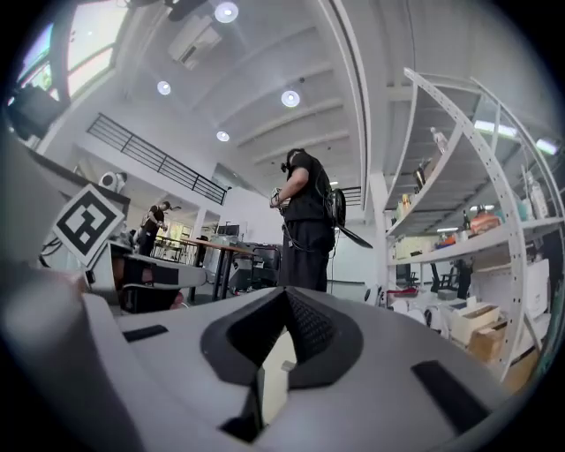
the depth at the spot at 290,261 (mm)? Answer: 826 mm.
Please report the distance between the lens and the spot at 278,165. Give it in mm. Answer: 6380 mm.
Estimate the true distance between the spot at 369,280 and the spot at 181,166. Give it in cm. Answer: 827.8 cm.
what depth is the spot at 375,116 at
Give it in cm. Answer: 113.0 cm.
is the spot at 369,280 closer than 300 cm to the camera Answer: Nope.
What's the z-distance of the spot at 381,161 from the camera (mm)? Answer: 1730 mm.
